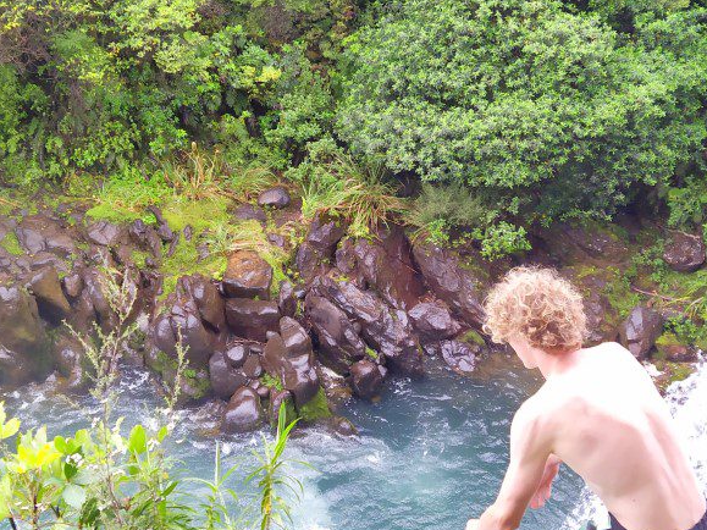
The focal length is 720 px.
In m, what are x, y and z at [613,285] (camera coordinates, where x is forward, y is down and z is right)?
(9.74, 0.27, 3.46)

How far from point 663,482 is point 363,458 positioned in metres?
5.86

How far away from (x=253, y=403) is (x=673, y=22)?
23.3ft

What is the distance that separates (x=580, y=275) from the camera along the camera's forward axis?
982 centimetres

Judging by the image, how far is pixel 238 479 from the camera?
7.13 meters

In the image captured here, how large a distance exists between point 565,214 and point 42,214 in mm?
6828

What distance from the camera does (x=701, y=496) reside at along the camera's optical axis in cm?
236

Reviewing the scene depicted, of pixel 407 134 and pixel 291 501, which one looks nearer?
pixel 291 501

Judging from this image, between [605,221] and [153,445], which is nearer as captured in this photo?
[153,445]

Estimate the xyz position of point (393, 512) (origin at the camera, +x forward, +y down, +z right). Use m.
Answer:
(7.16, 2.45, 0.39)

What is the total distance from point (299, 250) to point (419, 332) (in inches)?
72.6

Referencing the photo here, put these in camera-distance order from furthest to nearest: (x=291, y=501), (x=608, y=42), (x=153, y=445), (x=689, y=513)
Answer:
(x=608, y=42) → (x=291, y=501) → (x=689, y=513) → (x=153, y=445)

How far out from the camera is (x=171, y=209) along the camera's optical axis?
9.39 m

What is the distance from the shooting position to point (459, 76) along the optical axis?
8658mm

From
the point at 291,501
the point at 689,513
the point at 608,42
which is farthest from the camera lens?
the point at 608,42

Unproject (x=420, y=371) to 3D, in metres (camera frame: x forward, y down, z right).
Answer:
(9.06, 1.34, 0.83)

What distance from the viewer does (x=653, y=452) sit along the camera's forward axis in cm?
219

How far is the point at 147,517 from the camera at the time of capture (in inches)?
69.2

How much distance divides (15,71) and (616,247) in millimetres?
8311

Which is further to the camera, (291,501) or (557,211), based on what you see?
(557,211)

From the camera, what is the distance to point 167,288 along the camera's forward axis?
28.5 feet

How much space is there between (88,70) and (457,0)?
4.58 meters

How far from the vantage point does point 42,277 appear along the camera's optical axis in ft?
28.0
